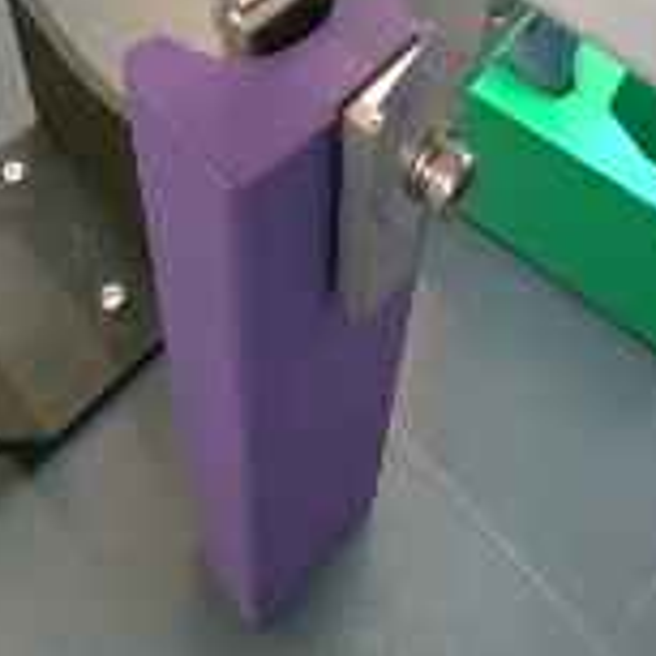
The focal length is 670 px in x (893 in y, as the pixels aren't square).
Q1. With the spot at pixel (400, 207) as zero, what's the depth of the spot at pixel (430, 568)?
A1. 0.11 metres

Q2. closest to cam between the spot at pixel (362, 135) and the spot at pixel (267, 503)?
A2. The spot at pixel (362, 135)

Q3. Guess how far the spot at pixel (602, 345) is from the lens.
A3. 0.29 metres

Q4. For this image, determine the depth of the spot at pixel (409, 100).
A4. 0.12 metres

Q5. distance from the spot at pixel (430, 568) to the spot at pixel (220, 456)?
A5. 0.10 metres

